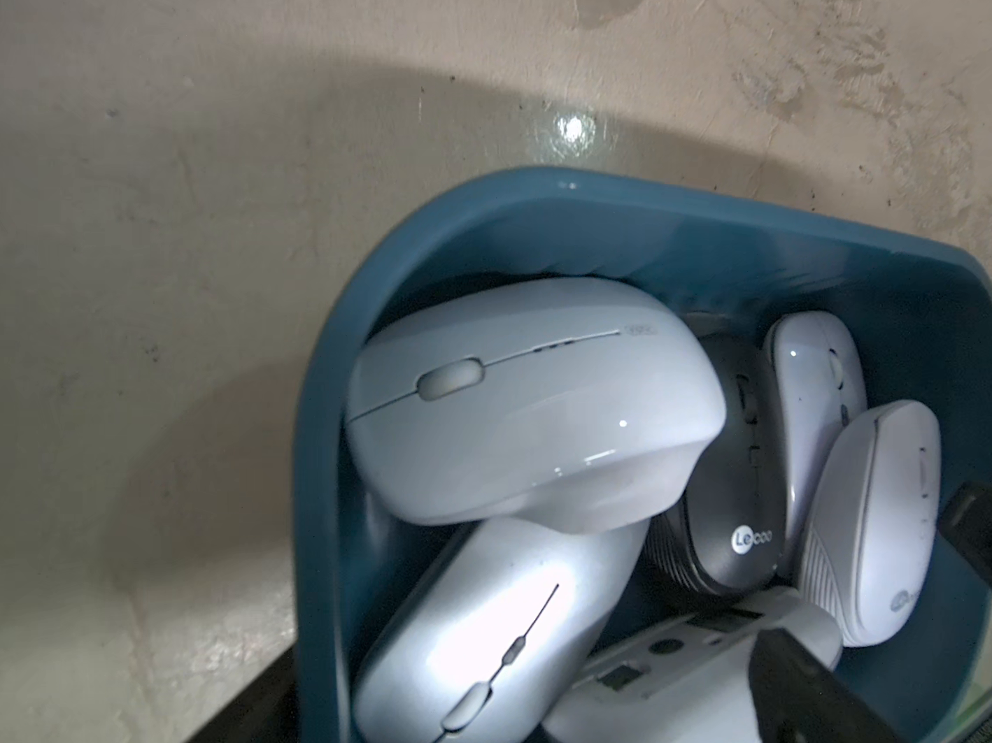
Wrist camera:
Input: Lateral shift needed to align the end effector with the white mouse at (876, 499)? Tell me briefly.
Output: That's 108 mm to the right.
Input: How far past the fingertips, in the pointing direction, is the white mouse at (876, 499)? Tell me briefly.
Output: Approximately 61 mm.
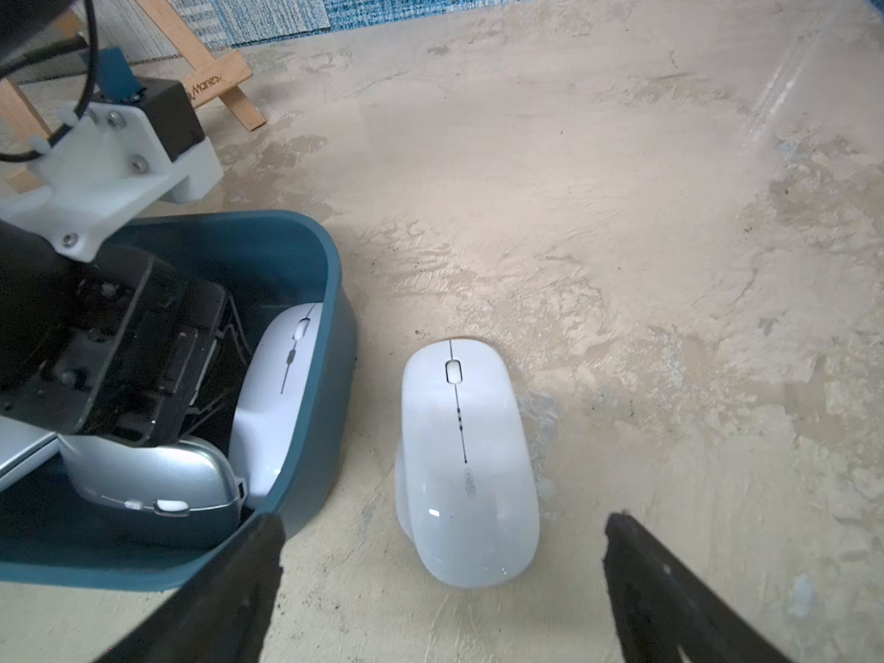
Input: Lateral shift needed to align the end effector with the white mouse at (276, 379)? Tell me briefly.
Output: That's 91 mm to the left.
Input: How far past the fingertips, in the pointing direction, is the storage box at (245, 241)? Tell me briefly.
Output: Approximately 154 mm.
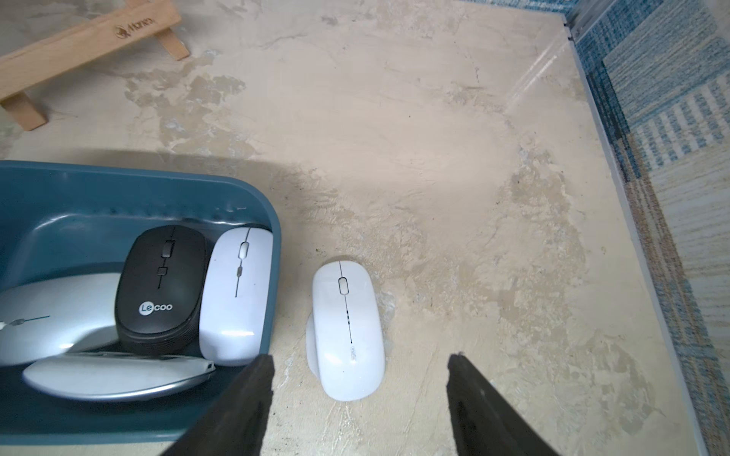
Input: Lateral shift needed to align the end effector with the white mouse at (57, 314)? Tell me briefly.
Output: That's 241 mm to the left.
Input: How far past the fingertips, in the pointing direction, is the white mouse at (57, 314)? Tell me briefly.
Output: Approximately 87 mm.
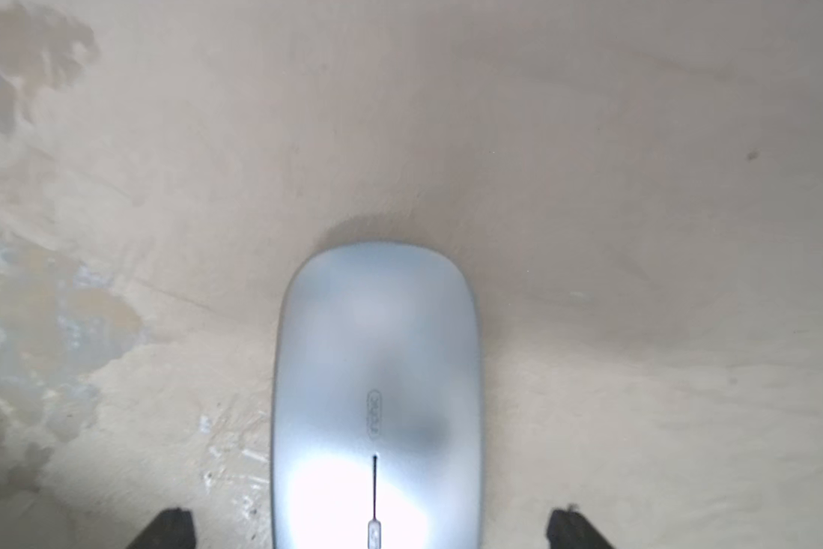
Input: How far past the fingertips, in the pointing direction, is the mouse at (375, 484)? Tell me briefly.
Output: Approximately 32 mm.
